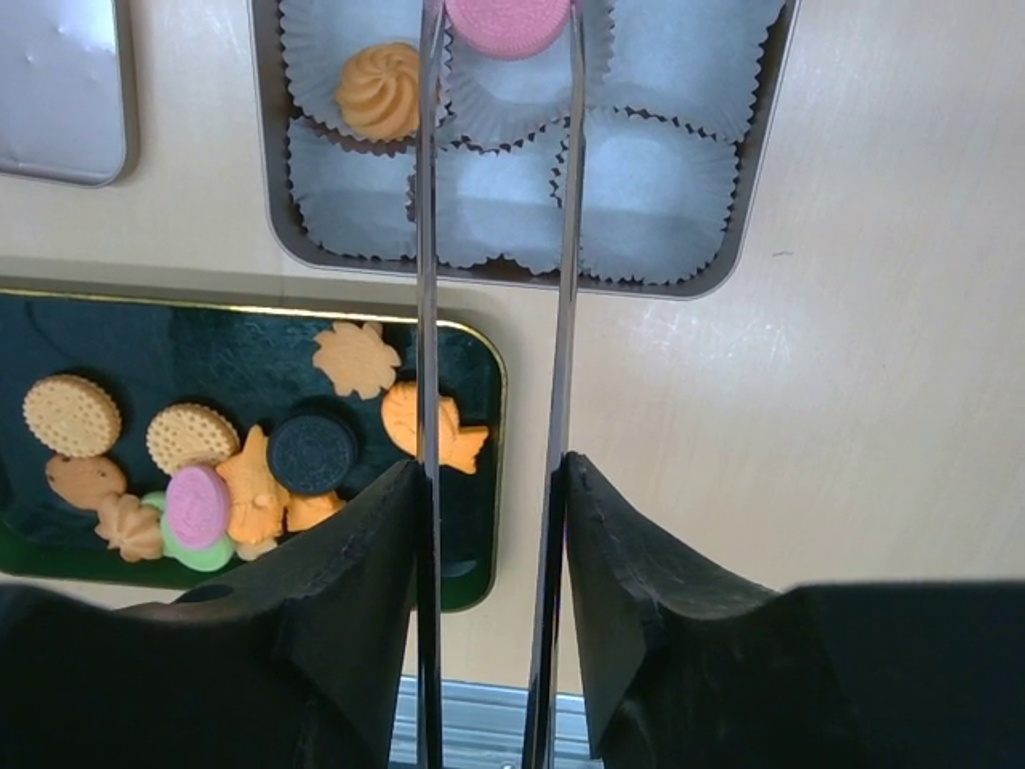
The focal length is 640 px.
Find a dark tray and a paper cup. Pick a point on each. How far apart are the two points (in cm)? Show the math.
Dark tray: pixel (157, 353), depth ≈ 32.5 cm
Paper cup: pixel (660, 183), depth ≈ 25.7 cm
Offset in the image plane ≈ 25.3 cm
Depth offset = 32.5 - 25.7 = 6.8 cm
Straight-line distance = √(offset in the image plane² + depth offset²) = √(25.3² + 6.8²) = 26.2 cm
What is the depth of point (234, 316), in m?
0.31
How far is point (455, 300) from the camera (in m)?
0.31
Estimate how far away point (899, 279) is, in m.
0.29
